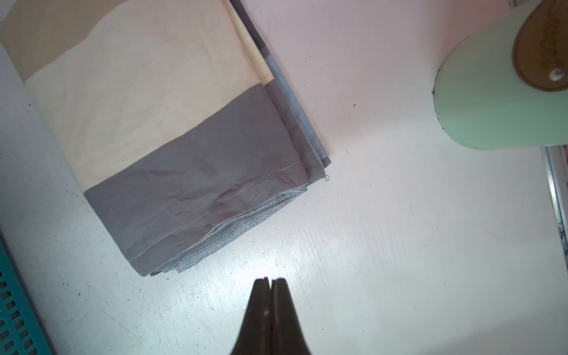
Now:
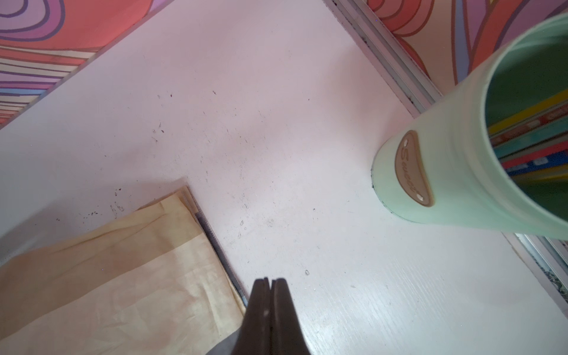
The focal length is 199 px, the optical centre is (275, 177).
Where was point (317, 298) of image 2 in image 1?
[333, 208]
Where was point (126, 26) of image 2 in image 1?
out of view
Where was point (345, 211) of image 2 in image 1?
[392, 119]
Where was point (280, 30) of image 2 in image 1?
out of view
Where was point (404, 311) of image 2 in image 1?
[420, 237]
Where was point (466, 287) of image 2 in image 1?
[488, 225]
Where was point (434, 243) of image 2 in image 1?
[475, 176]
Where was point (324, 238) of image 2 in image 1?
[358, 145]
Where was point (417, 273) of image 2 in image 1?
[446, 202]
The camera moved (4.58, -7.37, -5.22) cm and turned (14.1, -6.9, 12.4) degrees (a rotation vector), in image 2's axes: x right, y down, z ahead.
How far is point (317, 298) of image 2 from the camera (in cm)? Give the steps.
Match in image 1: (333, 208)
Lens distortion: small, but non-square pixels can throw off triangulation
Depth ~ 24.2 cm
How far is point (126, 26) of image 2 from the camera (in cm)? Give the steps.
Match in image 1: out of view, so can't triangulate
Depth ~ 36.3 cm
